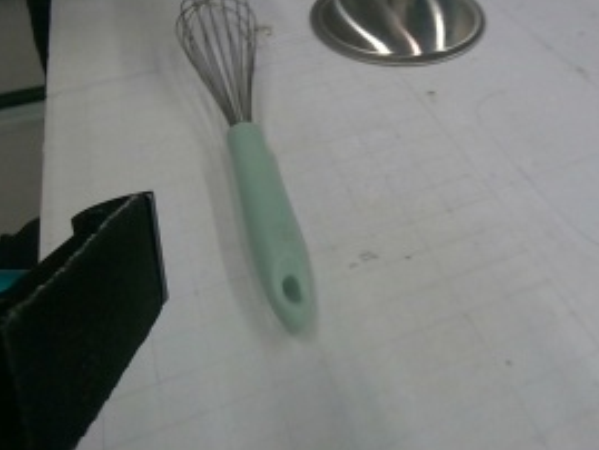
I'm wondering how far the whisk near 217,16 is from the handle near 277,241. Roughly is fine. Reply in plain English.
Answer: 10 inches or so.
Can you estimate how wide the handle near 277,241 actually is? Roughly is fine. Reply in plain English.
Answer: Somewhere near 1 inch.
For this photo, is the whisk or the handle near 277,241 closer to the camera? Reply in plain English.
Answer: the handle
